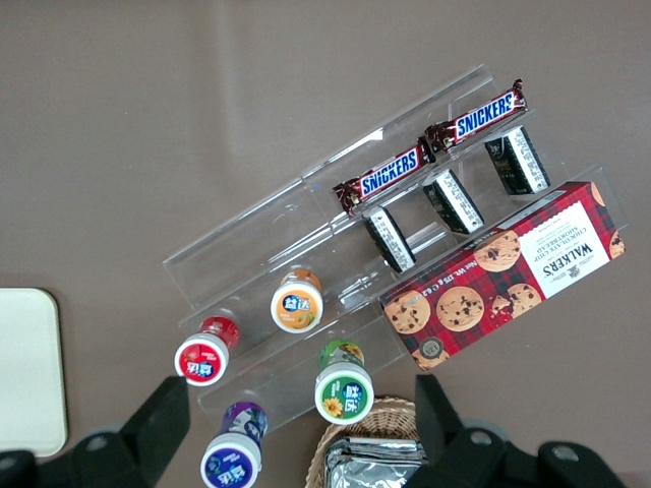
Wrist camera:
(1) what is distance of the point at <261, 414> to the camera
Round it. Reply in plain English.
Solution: 50 cm from the camera.
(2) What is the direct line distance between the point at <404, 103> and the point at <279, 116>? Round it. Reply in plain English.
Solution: roughly 17 cm
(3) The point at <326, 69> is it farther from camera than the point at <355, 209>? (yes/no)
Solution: Yes.
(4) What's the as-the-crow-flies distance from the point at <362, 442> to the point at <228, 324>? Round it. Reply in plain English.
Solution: Looks like 26 cm.
